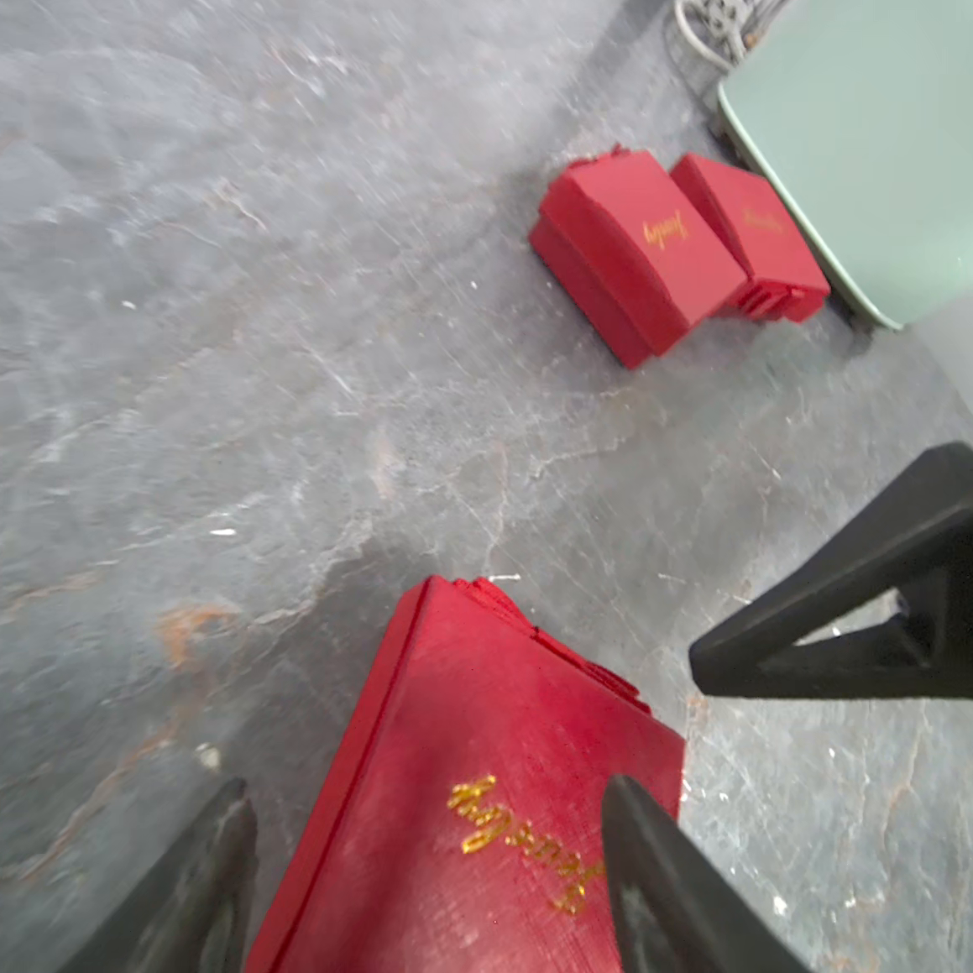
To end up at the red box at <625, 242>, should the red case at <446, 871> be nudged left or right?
right
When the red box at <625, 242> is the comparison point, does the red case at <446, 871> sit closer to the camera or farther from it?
closer
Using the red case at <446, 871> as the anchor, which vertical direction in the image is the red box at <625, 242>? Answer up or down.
up
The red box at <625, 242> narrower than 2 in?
no
